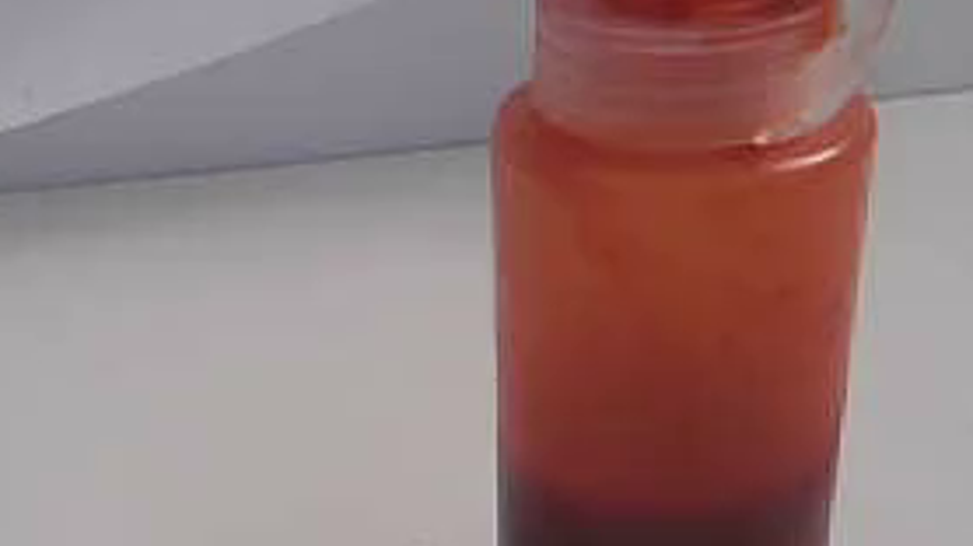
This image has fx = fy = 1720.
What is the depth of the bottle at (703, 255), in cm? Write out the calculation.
Real span ≈ 6.6 cm
Opposite edges: (496, 231), (854, 274)
Span in the image = sqrt((854 - 496)^2 + (274 - 231)^2) = 361 px
Depth = focal length * real span / span in the image = 1720 * 6.6 / 361 = 31.4 cm
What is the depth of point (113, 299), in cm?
61.0
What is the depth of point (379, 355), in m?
0.560
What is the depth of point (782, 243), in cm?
30.3
